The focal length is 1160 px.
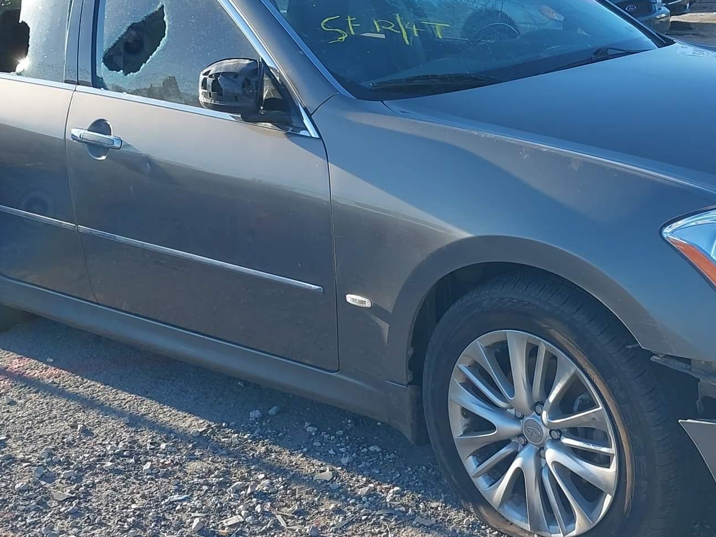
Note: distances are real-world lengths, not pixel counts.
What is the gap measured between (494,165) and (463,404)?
69cm

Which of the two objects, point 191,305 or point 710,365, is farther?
point 191,305

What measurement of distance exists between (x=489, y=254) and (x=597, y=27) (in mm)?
1601

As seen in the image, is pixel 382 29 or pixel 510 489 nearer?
pixel 510 489

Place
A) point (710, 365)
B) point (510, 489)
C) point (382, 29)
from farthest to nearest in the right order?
point (382, 29) → point (510, 489) → point (710, 365)

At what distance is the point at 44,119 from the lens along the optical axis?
4.38 metres

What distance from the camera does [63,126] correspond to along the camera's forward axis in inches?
169

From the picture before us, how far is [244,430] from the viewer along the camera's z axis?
4196 mm

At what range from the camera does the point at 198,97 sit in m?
3.84

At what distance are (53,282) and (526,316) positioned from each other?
226 centimetres

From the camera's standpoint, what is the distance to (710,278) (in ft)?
8.92

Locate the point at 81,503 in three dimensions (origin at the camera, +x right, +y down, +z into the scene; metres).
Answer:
(-0.89, 0.76, 3.80)

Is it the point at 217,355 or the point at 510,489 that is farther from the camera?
the point at 217,355

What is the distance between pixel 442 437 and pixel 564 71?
128cm

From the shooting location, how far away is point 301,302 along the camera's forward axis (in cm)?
363

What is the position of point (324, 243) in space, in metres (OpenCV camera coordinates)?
(-0.10, -0.08, 3.49)

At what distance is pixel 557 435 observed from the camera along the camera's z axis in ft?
10.2

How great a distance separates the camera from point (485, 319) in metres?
3.13

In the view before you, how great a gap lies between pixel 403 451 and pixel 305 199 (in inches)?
38.6

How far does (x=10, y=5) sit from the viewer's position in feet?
15.6

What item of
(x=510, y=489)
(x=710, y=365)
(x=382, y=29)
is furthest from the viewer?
(x=382, y=29)

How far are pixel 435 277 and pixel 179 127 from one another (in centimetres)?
114

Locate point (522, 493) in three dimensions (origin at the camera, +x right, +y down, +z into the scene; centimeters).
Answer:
(47, 65, 329)
